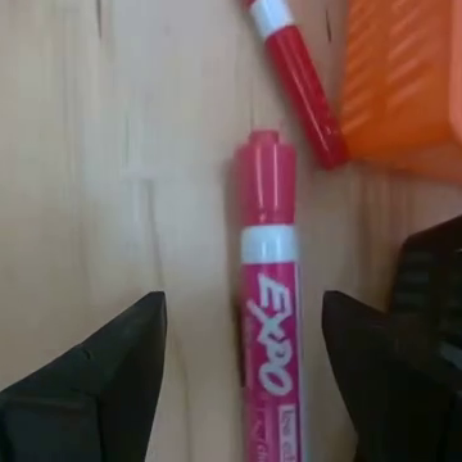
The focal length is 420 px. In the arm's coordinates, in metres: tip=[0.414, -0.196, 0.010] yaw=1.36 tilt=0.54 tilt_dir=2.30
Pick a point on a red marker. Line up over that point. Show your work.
Red marker: at (298, 77)
Where the gripper would land: (217, 298)
Error right in the picture: about 0.023 m
Error up in the picture: about 0.068 m
Picture right, in the arm's axes = (cos(yaw), sin(yaw)) = (cos(1.36), sin(1.36)) = (0.209, 0.978)
Picture up, in the arm's axes = (-sin(yaw), cos(yaw)) = (-0.978, 0.209)
Move = error right * picture right + error up * picture up = 0.023 * (0.209, 0.978) + 0.068 * (-0.978, 0.209) = (-0.062, 0.037) m
New position = tip + move = (0.414, -0.196) + (-0.062, 0.037) = (0.352, -0.159) m
Length of the move = sqrt((-0.062)^2 + 0.037^2) = 0.072 m
Lined up already (within 0.02 m)? 0.072 >= 0.02, so no
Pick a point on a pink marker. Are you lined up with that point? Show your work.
Pink marker: at (270, 320)
Where the gripper would land: (217, 298)
Error right in the picture: about 0.009 m
Error up in the picture: about -0.005 m
Picture right, in the arm's axes = (cos(yaw), sin(yaw)) = (cos(1.36), sin(1.36)) = (0.209, 0.978)
Picture up, in the arm's axes = (-sin(yaw), cos(yaw)) = (-0.978, 0.209)
Move = error right * picture right + error up * picture up = 0.009 * (0.209, 0.978) + (-0.005) * (-0.978, 0.209) = (0.007, 0.008) m
New position = tip + move = (0.414, -0.196) + (0.007, 0.008) = (0.421, -0.188) m
Length of the move = sqrt(0.007^2 + 0.008^2) = 0.011 m
Lined up (within 0.02 m)? 0.011 < 0.02, so yes
